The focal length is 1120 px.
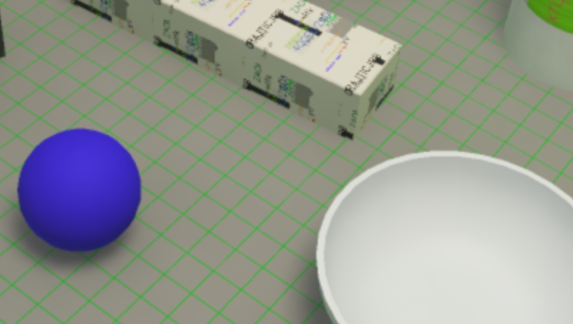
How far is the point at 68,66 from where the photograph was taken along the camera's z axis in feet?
2.009

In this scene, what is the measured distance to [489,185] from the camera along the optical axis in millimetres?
539

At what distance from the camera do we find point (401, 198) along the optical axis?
0.538 m

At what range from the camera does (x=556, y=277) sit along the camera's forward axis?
20.66 inches

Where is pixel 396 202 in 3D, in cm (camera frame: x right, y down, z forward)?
(5.2, 1.9, 53.7)

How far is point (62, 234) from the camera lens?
0.499m

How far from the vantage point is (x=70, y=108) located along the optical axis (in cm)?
59.2

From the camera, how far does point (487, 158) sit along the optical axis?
20.97 inches

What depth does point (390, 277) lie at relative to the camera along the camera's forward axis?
0.531 metres

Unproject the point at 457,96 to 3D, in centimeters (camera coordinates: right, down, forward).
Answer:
(9.4, -3.6, 62.0)

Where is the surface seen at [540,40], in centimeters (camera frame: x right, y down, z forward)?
(13.9, -6.6, 61.6)

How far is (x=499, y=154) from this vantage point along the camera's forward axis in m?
0.594
